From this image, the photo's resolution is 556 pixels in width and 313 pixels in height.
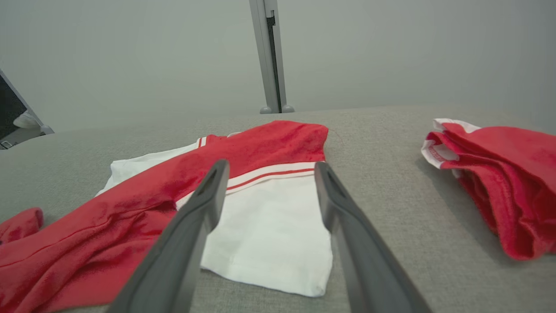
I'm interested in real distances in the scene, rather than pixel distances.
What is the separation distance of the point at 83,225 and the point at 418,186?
30.8cm

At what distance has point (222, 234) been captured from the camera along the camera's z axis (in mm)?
190

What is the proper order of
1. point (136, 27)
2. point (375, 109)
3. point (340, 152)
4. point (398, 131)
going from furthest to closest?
point (136, 27) → point (375, 109) → point (398, 131) → point (340, 152)

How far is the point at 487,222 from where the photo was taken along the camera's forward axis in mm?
178

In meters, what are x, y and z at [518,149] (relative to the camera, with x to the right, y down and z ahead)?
(0.224, -0.006, 0.195)

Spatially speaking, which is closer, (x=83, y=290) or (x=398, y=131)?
(x=83, y=290)

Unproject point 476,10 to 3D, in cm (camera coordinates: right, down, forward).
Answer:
(45.3, -33.4, 47.4)

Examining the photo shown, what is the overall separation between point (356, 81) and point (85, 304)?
0.668 meters

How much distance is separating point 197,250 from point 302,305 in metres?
0.118

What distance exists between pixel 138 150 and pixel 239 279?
0.288 m

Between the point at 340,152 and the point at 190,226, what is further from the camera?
the point at 340,152

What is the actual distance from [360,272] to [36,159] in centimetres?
57.7

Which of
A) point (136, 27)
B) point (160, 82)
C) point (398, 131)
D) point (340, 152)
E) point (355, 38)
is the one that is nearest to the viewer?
point (340, 152)

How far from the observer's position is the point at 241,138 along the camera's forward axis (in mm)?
241

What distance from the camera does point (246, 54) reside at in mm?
603

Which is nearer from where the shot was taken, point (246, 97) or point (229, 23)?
point (229, 23)

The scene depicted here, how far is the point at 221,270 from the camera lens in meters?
0.171

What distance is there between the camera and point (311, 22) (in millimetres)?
537

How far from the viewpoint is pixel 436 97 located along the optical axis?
604 mm

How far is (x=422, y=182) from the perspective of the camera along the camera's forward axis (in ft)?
0.732

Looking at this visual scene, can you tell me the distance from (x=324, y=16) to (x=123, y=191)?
1.846 ft

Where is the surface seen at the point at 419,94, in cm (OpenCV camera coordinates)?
(39.8, -17.4, 60.8)

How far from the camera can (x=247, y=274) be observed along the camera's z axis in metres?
0.166
